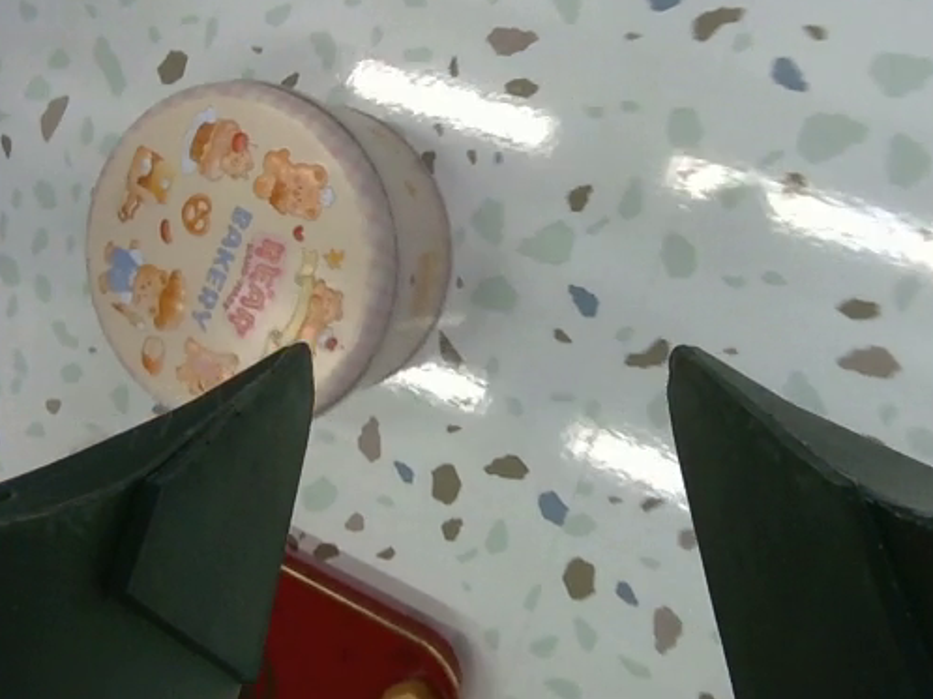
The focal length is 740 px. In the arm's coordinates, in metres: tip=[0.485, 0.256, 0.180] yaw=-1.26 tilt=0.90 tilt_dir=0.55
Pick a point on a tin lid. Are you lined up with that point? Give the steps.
Tin lid: pixel (242, 225)
Going straight down, the gripper lands at: (608, 312)
Gap right in the picture ≈ -0.123 m
Gap up in the picture ≈ 0.034 m
Picture right, in the arm's axes = (cos(yaw), sin(yaw)) = (cos(-1.26), sin(-1.26)) = (0.306, -0.952)
Picture up, in the arm's axes = (-sin(yaw), cos(yaw)) = (0.952, 0.306)
Move = gap right × picture right + gap up × picture up = -0.123 × (0.306, -0.952) + 0.034 × (0.952, 0.306) = (-0.005, 0.128) m
Goal = tip + move = (0.485, 0.256) + (-0.005, 0.128) = (0.480, 0.384) m
Distance to move = √((-0.005)² + 0.128²) = 0.128 m
Lined up (within 0.02 m)? 0.128 ≥ 0.02, so no
